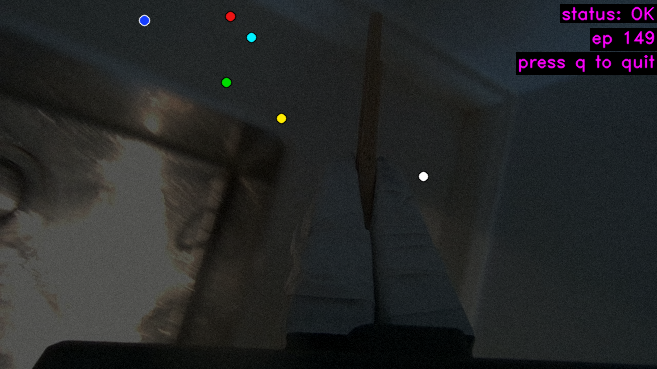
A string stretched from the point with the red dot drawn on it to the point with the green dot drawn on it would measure 54 mm.
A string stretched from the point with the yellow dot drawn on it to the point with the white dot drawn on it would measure 150 mm.
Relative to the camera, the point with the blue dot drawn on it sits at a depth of 246 mm.
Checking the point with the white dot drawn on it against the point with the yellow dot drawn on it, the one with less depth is the point with the yellow dot drawn on it.
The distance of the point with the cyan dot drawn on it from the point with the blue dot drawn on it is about 80 mm.
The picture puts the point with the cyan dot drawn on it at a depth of 274 mm.
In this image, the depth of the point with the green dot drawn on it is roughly 268 mm.
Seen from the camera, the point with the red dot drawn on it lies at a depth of 268 mm.
